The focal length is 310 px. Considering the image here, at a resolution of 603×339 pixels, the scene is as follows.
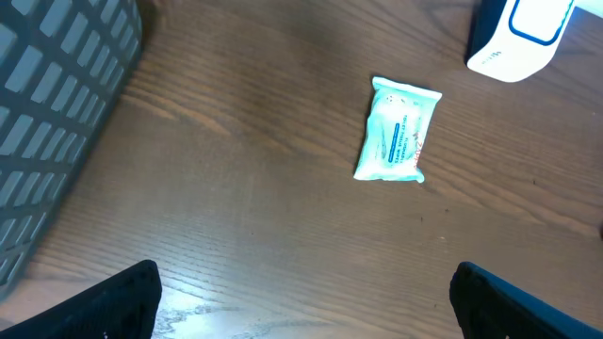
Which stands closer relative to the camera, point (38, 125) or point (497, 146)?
point (38, 125)

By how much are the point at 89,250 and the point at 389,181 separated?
34.6 cm

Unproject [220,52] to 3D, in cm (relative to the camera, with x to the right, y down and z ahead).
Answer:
(-9.7, -13.8, 35.5)

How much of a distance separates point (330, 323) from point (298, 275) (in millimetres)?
69

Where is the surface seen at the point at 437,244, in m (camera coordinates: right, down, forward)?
(0.175, 0.097, 0.399)

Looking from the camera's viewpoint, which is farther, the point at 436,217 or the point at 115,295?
the point at 436,217

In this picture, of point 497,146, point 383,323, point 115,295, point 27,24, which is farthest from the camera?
point 497,146

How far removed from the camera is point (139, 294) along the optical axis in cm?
8.8

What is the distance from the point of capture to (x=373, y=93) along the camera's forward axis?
394 millimetres

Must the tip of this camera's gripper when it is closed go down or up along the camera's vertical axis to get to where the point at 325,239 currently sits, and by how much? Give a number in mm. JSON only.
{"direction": "down", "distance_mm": 49}

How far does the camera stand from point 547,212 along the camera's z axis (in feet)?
1.455

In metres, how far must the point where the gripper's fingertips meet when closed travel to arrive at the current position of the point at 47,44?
0.192

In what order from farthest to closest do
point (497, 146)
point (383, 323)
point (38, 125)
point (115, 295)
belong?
point (497, 146), point (383, 323), point (38, 125), point (115, 295)

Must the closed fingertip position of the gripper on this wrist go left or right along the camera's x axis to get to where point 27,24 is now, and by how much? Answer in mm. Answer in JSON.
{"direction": "left", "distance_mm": 137}

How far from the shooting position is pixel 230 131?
35.1 centimetres

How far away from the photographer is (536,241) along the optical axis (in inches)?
17.10

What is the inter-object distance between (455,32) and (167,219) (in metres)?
0.452

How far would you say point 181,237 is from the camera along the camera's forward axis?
331mm

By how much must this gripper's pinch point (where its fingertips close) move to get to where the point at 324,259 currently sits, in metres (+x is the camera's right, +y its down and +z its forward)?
(0.026, 0.072, 0.269)

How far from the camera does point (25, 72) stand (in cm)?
16.4

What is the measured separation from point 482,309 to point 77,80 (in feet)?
0.877

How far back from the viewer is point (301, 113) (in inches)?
14.60

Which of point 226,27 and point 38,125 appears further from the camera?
point 226,27

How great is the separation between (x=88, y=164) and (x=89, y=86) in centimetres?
11.5

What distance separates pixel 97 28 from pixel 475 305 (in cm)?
26.9

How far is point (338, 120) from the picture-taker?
381 millimetres

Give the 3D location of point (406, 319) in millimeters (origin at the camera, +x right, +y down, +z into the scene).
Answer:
(129, 187, 380)
